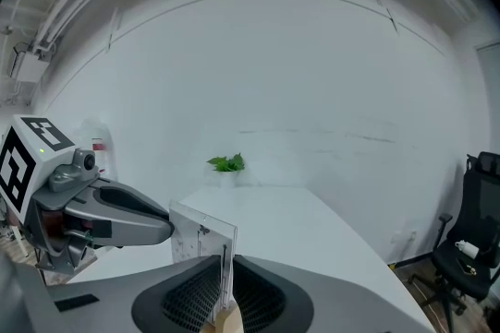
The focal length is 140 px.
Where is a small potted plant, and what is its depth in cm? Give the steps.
Location: (225, 164)
Edge pixels: (223, 157), (236, 183)
Span in the image = sqrt((236 - 223)^2 + (183 - 157)^2) = 29 px
True span ≈ 15.3 cm
Distance from the camera = focal length * true span / span in the image = 140 * 15.3 / 29 = 73.9 cm
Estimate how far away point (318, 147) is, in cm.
65.1
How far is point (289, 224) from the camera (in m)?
0.393
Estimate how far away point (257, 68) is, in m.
0.612
